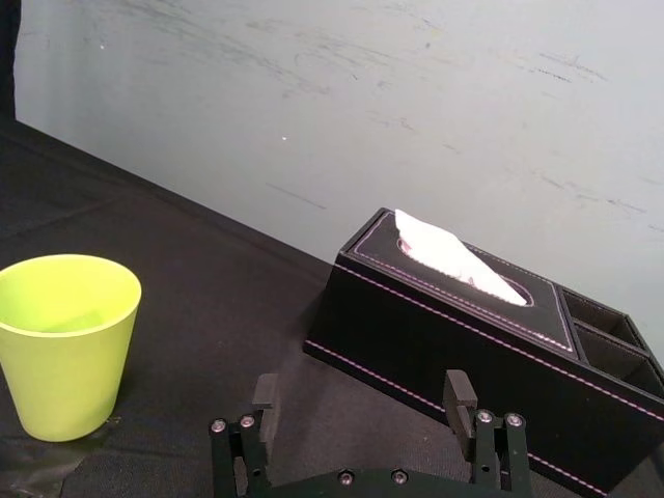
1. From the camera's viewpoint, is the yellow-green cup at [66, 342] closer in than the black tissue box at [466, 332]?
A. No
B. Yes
B
